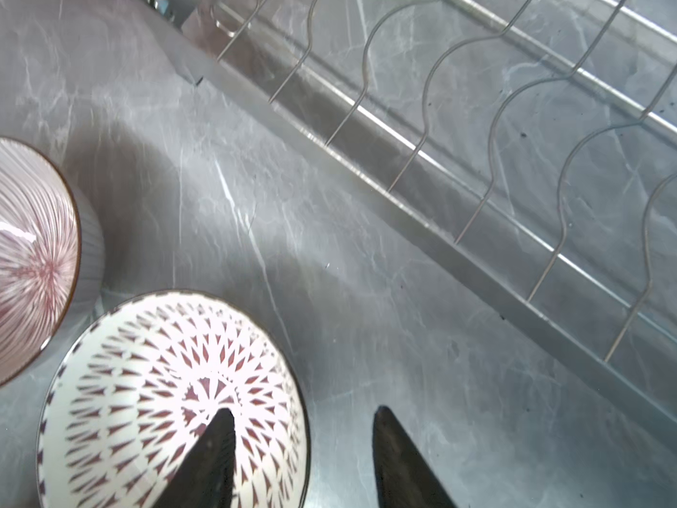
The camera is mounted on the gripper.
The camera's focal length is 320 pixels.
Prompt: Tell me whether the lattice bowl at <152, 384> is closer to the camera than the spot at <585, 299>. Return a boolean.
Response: true

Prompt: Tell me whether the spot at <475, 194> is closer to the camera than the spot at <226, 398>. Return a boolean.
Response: false

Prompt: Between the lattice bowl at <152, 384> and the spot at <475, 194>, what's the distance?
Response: 21.3 cm

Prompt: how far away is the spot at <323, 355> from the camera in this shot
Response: 19.1 cm

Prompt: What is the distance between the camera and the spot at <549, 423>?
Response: 19.2 cm

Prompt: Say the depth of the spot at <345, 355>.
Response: 19.2 cm

